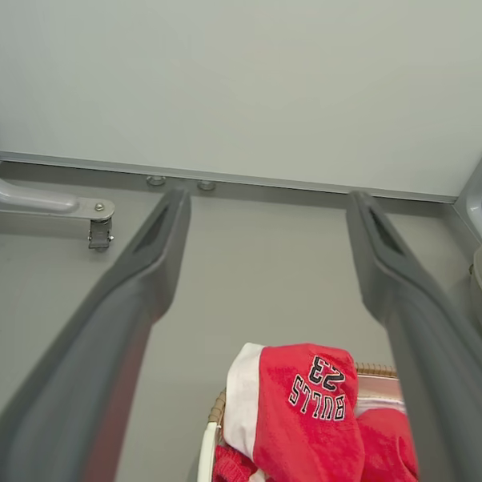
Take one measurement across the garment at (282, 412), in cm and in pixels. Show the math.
True size ≈ 13.8 cm
Opposite edges: (224, 412), (355, 412)
Size in pixels = 355 - 224 = 131 px
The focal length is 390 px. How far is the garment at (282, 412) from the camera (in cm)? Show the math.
Depth = focal length * true size / size in pixels = 390 * 13.8 / 131 = 41.1 cm
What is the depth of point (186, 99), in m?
0.701
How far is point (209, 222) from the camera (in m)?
0.823
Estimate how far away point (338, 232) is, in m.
0.865
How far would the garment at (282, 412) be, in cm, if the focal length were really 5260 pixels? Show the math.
Depth = focal length * true size / size in pixels = 5260 * 13.8 / 131 = 554.1 cm
